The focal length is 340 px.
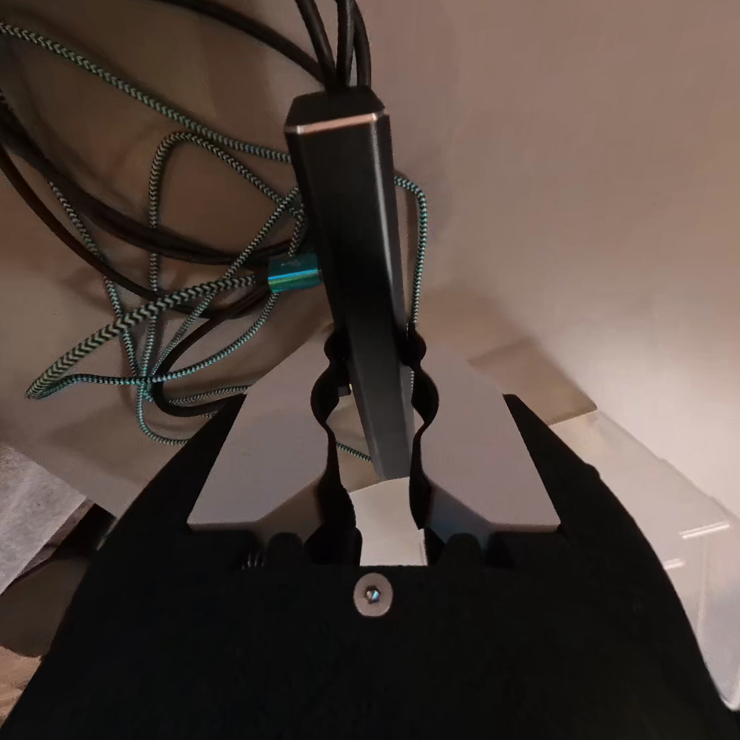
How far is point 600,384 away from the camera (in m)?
0.220

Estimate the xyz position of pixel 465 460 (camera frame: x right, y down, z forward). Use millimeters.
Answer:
(21, 20, 76)

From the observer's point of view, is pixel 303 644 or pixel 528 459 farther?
pixel 528 459

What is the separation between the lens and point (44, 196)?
6.22 inches

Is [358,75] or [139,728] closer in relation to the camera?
[139,728]

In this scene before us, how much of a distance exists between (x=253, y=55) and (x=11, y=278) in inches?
6.46

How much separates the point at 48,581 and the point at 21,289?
332mm

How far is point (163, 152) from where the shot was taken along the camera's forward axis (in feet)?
0.480

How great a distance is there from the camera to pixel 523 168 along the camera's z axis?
15.4 centimetres

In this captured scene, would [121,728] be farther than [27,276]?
No

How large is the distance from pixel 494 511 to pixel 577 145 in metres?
0.169

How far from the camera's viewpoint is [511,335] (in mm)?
201

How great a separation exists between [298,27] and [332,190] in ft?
0.334

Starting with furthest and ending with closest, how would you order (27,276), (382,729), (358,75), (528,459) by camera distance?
(27,276) → (358,75) → (528,459) → (382,729)

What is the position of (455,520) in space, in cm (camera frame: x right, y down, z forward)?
(1.7, 2.9, 6.9)

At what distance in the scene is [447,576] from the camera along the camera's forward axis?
5.3cm

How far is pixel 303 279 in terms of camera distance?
0.111 metres

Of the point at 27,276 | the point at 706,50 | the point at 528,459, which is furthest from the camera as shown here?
the point at 27,276

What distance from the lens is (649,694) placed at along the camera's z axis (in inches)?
1.65

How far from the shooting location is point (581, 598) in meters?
0.054

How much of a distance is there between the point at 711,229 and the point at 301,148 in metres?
0.214

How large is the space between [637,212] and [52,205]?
0.923 feet

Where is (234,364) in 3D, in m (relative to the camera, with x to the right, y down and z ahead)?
(-0.081, -0.004, 0.207)
